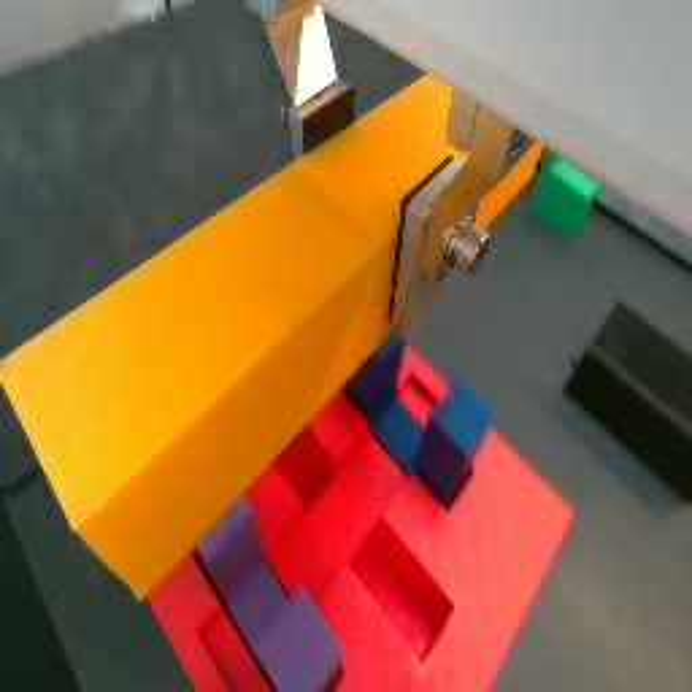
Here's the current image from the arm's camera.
**The spot at x=506, y=658 — depth?**
0.295 m

**I want to know how far the spot at x=350, y=133 is from the camera.**
0.153 m

**The spot at x=258, y=163 closer than 0.27 m to the lens?**
no

**How far into the scene is the spot at x=50, y=306, counting from the camera?**
0.342 m

**How far is it from the spot at x=506, y=658 over to the spot at x=350, y=133?**
0.287 m

